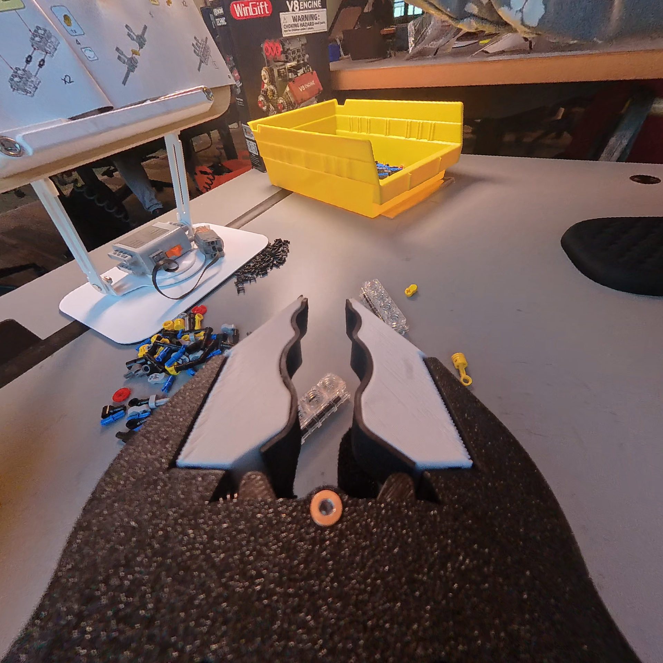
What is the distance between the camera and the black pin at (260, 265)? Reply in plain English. The black pin at (260, 265) lies at roughly 0.349 metres from the camera.
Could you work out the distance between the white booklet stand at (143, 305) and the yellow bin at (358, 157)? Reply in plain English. The segment joining the white booklet stand at (143, 305) and the yellow bin at (358, 157) has a length of 0.315 metres.
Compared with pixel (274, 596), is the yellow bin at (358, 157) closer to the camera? no
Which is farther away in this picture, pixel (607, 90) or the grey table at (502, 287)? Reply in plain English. Between pixel (607, 90) and the grey table at (502, 287), the more distant from the lens is pixel (607, 90).
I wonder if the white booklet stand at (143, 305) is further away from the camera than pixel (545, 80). no
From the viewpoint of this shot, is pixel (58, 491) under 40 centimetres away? yes
